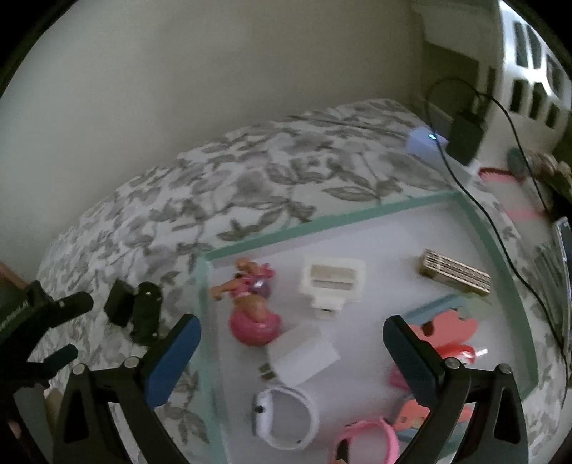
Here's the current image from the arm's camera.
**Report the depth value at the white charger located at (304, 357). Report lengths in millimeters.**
145

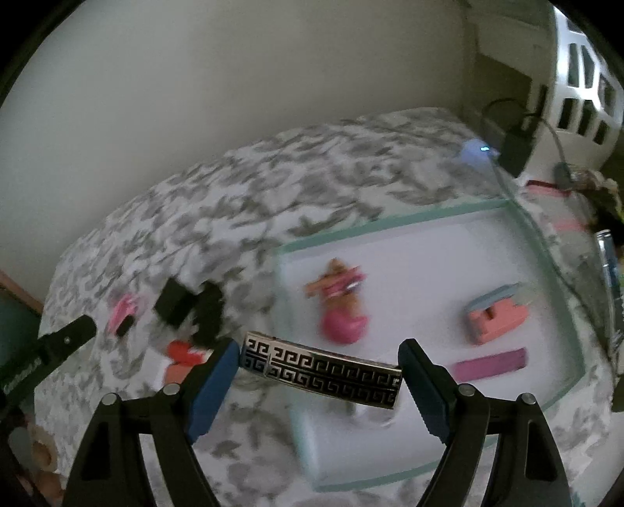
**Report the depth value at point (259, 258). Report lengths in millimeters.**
282

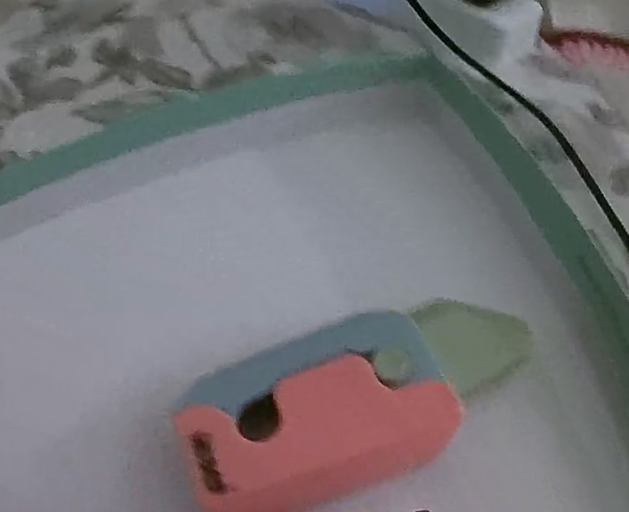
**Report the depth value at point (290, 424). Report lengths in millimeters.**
129

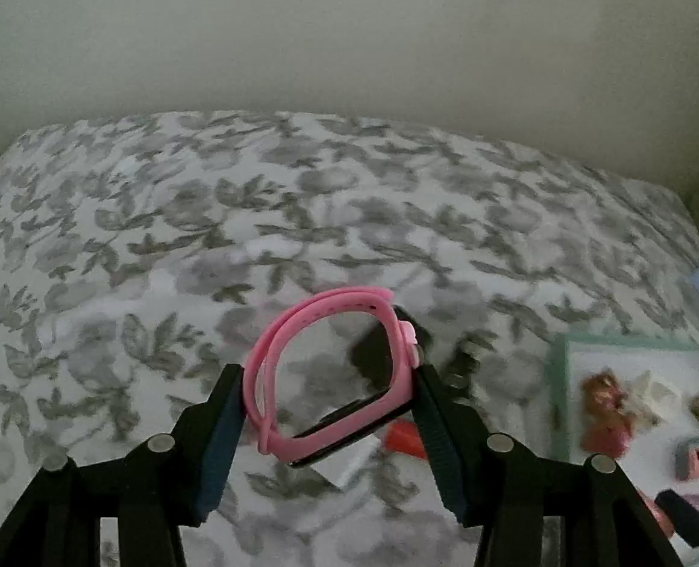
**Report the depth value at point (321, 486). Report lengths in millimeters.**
231

